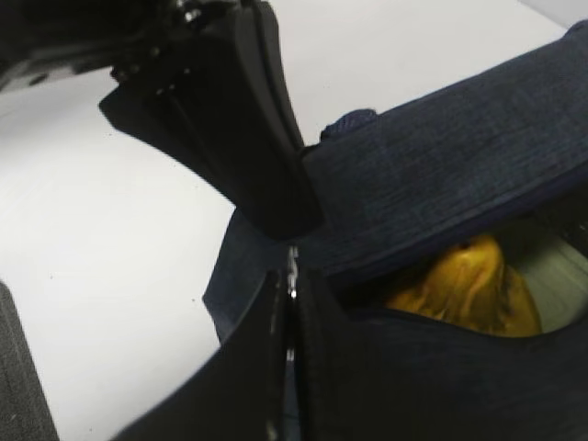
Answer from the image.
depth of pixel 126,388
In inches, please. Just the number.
12.2

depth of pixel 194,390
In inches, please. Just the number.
2.7

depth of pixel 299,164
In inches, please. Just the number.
6.2

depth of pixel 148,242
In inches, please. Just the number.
14.8

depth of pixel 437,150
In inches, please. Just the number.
6.3

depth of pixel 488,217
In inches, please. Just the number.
5.8

